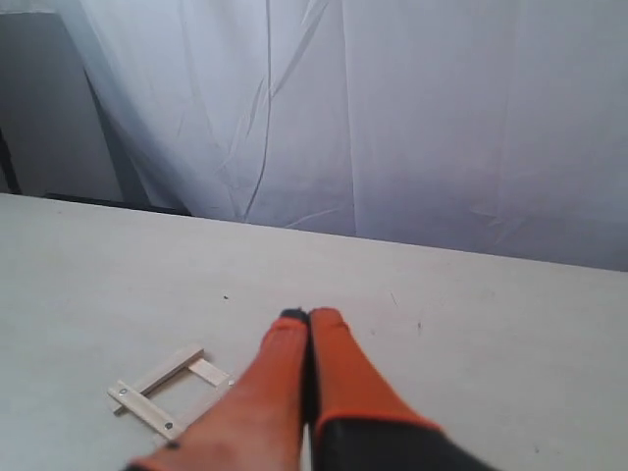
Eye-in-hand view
[request] Where along the depth axis is the point at [121, 196], counting from the camera? In centimetres, please. Round it. Number only.
[reply] 125
[request] Where along the depth axis is the point at [620, 419], counting from the camera? In centimetres, please. Round it. Number only.
[reply] 47
[request] Where along the depth axis is the point at [38, 104], counting from the camera? In centimetres, please. Round it. Number only.
[reply] 116
